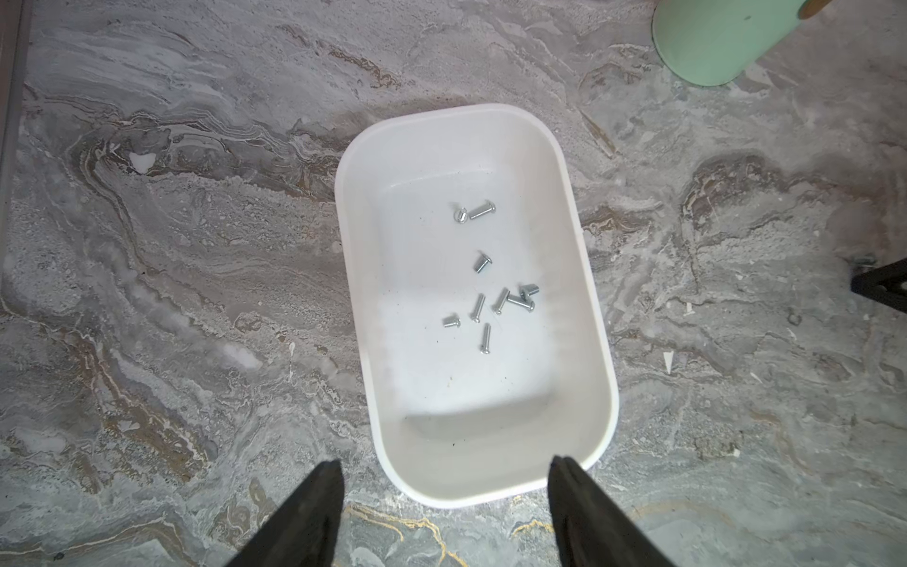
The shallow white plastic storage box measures 0.159 m across.
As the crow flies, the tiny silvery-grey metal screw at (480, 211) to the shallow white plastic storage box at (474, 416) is 0.162 m.
